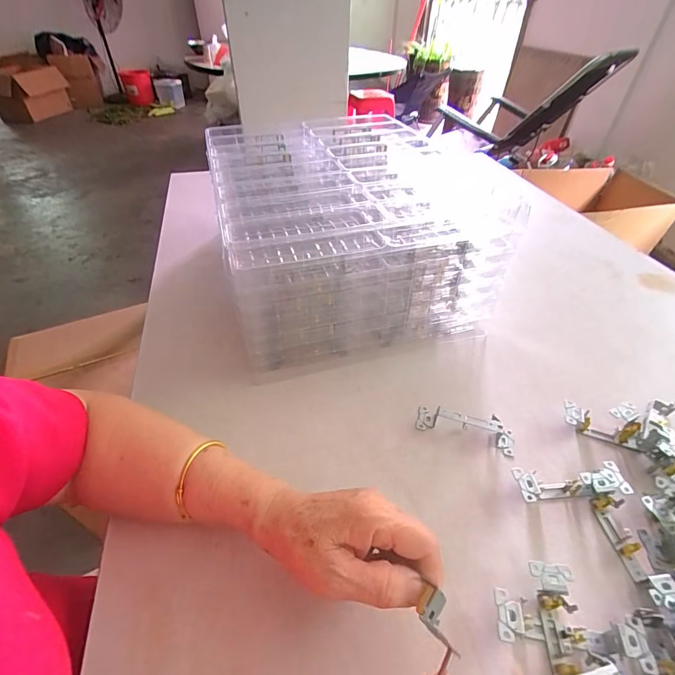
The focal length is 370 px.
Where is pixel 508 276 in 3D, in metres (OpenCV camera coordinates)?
(0.289, -0.102, 0.619)

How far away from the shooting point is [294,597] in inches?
11.68

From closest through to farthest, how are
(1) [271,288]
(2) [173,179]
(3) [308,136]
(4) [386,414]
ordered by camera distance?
(1) [271,288] → (4) [386,414] → (3) [308,136] → (2) [173,179]

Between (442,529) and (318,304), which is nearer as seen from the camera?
(442,529)

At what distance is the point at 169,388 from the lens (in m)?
0.454

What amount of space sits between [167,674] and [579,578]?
0.337 metres

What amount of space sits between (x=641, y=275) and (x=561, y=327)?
0.254 metres

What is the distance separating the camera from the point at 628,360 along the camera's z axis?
0.502 meters

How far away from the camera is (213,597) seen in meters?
0.295

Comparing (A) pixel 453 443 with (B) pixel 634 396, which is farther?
(B) pixel 634 396

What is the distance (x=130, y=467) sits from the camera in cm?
30.8

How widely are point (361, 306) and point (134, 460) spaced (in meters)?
0.274

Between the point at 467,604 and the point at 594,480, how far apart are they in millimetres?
172

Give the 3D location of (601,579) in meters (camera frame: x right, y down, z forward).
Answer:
(0.227, 0.208, 0.314)

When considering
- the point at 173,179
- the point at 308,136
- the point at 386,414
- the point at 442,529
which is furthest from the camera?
the point at 173,179

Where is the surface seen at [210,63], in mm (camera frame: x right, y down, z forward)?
(-761, -1646, 2203)

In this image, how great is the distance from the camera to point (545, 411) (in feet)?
1.460

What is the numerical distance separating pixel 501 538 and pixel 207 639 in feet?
0.852

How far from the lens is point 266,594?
0.297m

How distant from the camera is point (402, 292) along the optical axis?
44.0 cm

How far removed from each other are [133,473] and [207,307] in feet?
1.062

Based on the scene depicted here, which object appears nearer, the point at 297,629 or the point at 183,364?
the point at 297,629

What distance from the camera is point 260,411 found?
1.437 feet
